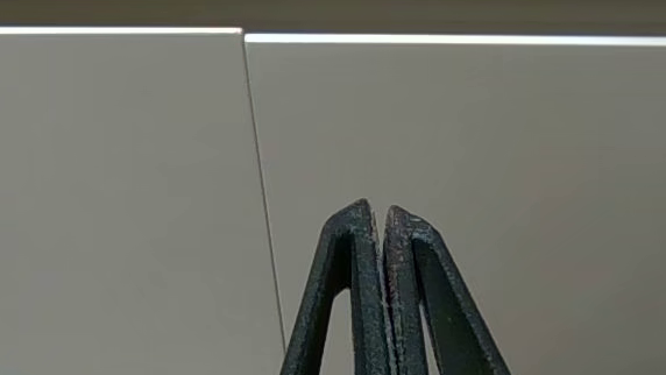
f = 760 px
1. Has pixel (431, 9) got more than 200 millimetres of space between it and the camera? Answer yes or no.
yes
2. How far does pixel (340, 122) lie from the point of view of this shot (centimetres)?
~31.1 centimetres
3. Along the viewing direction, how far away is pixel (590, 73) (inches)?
~11.3 inches
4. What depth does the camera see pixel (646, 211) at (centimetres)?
~32.3 centimetres
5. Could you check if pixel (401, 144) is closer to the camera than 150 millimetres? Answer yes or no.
no
